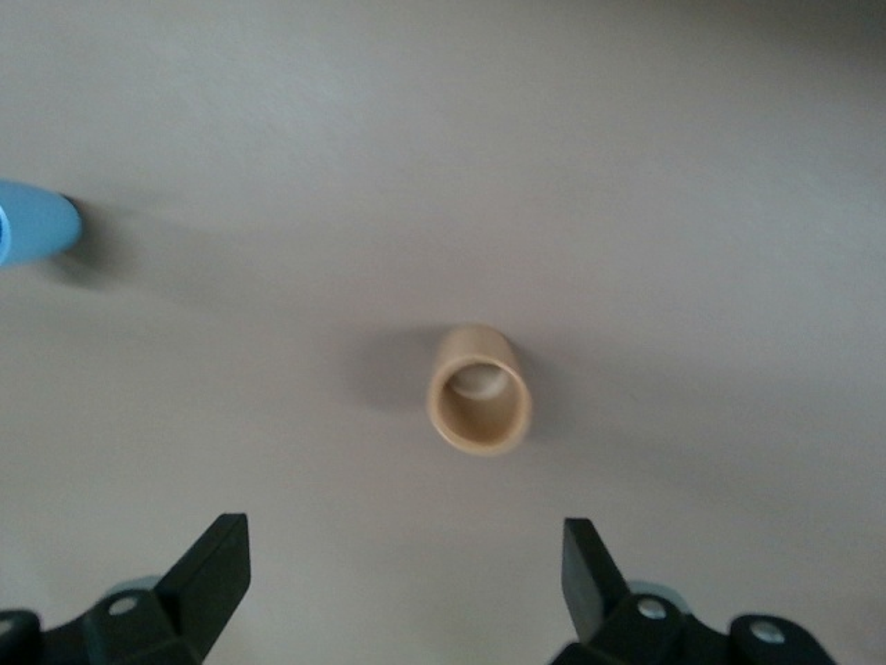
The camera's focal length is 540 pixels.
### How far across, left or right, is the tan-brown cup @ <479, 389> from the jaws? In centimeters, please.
Right: 4.8 cm

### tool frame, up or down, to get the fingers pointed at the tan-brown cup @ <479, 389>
Down

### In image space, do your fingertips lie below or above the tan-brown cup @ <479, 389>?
Below

